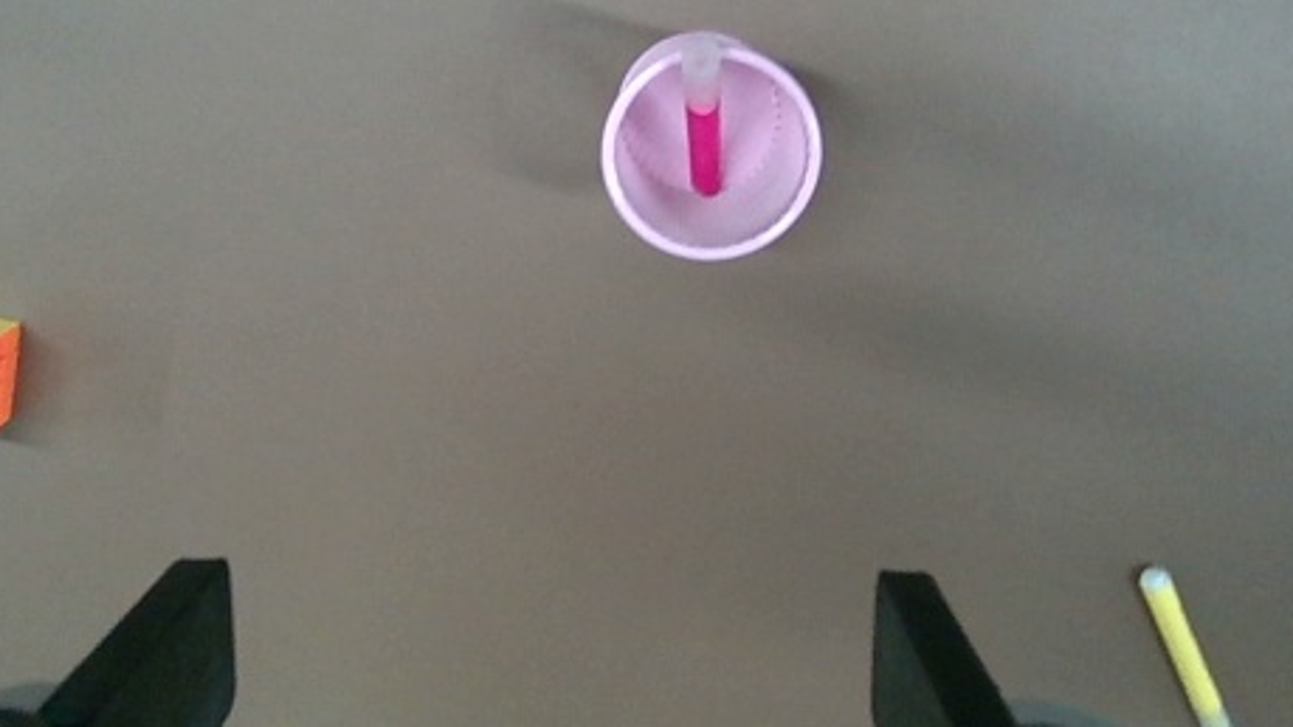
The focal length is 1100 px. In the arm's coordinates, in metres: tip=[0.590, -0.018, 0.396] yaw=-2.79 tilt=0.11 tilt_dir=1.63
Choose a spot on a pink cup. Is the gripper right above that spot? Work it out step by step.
Pink cup: at (649, 209)
Spot straight below the gripper: (626, 190)
Gap right in the picture: about 0.011 m
Gap up in the picture: about 0.001 m
Picture right, in the arm's axes = (cos(yaw), sin(yaw)) = (cos(-2.79), sin(-2.79)) = (-0.939, -0.344)
Picture up, in the arm's axes = (-sin(yaw), cos(yaw)) = (0.344, -0.939)
Move = gap right * picture right + gap up * picture up = 0.011 * (-0.939, -0.344) + 0.001 * (0.344, -0.939) = (-0.010, -0.005) m
Goal = tip + move = (0.590, -0.018) + (-0.010, -0.005) = (0.580, -0.023) m
Distance to move = sqrt((-0.010)^2 + (-0.005)^2) = 0.011 m
Lined up (within 0.02 m)? 0.011 < 0.02, so yes
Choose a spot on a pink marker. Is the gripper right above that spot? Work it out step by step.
Pink marker: at (705, 52)
Spot straight below the gripper: (626, 190)
Gap right in the picture: about 0.035 m
Gap up in the picture: about 0.073 m
Picture right, in the arm's axes = (cos(yaw), sin(yaw)) = (cos(-2.79), sin(-2.79)) = (-0.939, -0.344)
Picture up, in the arm's axes = (-sin(yaw), cos(yaw)) = (0.344, -0.939)
Move = gap right * picture right + gap up * picture up = 0.035 * (-0.939, -0.344) + 0.073 * (0.344, -0.939) = (-0.008, -0.081) m
Goal = tip + move = (0.590, -0.018) + (-0.008, -0.081) = (0.582, -0.099) m
Distance to move = sqrt((-0.008)^2 + (-0.081)^2) = 0.081 m
Lined up (within 0.02 m)? 0.081 >= 0.02, so no
